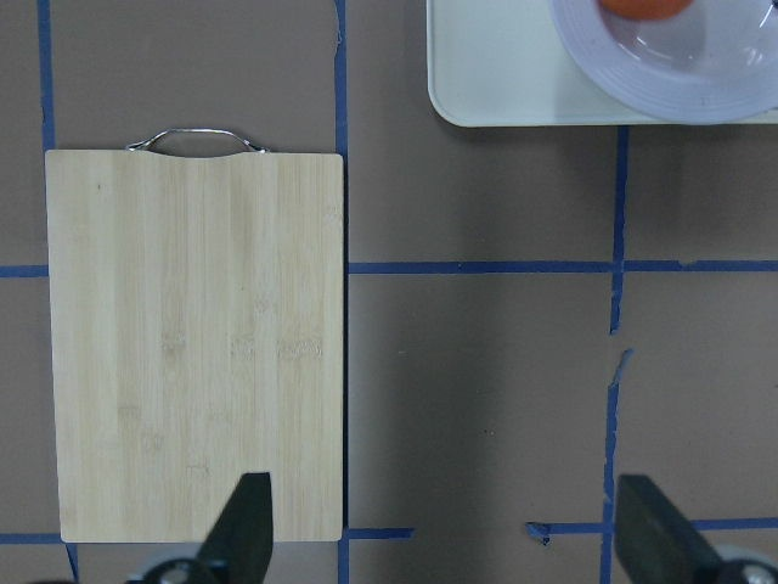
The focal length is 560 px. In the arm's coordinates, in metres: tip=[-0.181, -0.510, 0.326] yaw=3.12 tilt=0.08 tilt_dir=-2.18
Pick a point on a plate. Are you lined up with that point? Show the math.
Plate: pixel (700, 66)
Going straight down, the gripper lands at: (394, 341)
Gap right in the picture ≈ 0.249 m
Gap up in the picture ≈ 0.219 m
Picture right, in the arm's axes = (cos(yaw), sin(yaw)) = (cos(3.12), sin(3.12)) = (-1.000, 0.022)
Picture up, in the arm's axes = (-sin(yaw), cos(yaw)) = (-0.022, -1.000)
Move = gap right * picture right + gap up * picture up = 0.249 * (-1.000, 0.022) + 0.219 * (-0.022, -1.000) = (-0.254, -0.214) m
New position = tip + move = (-0.181, -0.510) + (-0.254, -0.214) = (-0.435, -0.724) m
Distance to move = sqrt((-0.254)^2 + (-0.214)^2) = 0.332 m
Lined up (within 0.02 m)? 0.332 >= 0.02, so no
